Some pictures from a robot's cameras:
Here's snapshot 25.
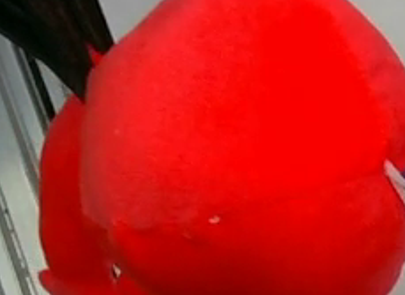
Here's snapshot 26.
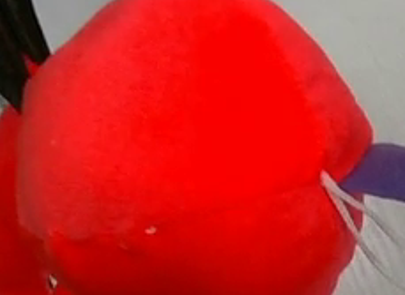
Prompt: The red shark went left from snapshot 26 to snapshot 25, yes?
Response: no

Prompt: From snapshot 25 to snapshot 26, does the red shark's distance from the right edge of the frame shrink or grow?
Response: grow

